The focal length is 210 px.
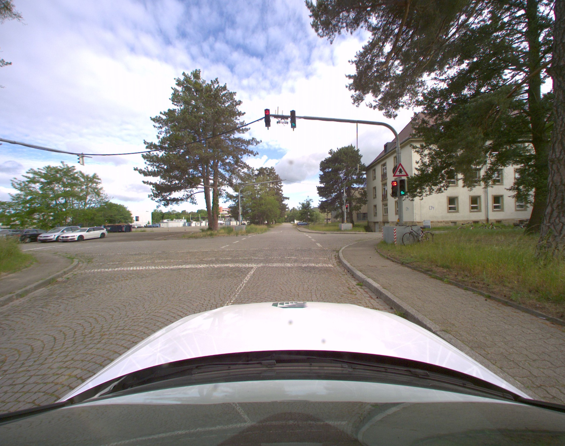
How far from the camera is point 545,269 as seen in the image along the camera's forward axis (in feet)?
12.0

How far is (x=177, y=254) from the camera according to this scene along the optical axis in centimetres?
1143

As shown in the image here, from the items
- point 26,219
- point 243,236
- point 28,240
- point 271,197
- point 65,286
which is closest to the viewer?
point 65,286

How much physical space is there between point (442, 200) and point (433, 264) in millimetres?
28289

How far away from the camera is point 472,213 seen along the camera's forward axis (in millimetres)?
28070

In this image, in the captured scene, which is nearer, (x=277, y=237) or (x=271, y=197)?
(x=277, y=237)

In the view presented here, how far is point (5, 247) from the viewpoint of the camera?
273 inches

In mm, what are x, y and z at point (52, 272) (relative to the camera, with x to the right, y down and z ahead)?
(-7973, 1709, 7202)

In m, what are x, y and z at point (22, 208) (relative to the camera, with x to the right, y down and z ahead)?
(-33.09, -1.63, 26.54)

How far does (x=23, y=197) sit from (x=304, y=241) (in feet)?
123

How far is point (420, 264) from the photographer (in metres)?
6.00

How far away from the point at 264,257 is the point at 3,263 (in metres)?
8.81

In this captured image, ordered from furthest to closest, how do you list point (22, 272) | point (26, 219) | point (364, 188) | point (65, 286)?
1. point (364, 188)
2. point (26, 219)
3. point (22, 272)
4. point (65, 286)

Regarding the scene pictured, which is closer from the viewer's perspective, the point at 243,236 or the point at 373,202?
the point at 243,236

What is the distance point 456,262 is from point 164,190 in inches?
1125

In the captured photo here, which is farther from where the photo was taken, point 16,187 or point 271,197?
point 271,197

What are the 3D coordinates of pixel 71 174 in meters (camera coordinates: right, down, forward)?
(-30.71, -6.63, 30.19)

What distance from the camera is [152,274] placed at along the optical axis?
6614mm

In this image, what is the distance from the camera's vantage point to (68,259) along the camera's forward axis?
10.4 metres

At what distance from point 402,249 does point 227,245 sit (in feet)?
33.6

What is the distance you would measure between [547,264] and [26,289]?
35.9 feet

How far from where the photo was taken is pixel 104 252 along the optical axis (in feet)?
42.4

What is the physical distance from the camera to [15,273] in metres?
7.05
